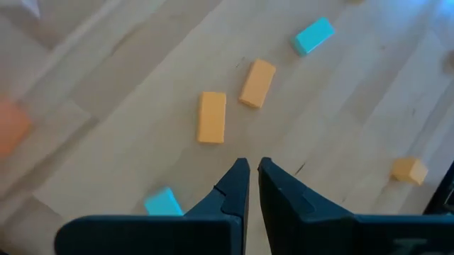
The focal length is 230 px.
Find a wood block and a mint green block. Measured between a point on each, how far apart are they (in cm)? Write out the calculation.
Wood block: at (408, 172), depth: about 35.6 cm
Mint green block: at (317, 32), depth: about 34.3 cm
Difference in the image plane: about 26.0 cm
Depth difference = 35.6 - 34.3 = 1.3 cm
Straight-line distance = sqrt(difference in the image plane^2 + depth difference^2) = sqrt(26.0^2 + 1.3^2) = 26.0 cm
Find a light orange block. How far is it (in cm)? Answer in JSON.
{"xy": [262, 71], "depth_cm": 31.7}
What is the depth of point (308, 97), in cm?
34.7
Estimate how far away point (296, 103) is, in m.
0.341
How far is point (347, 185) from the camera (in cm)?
35.7
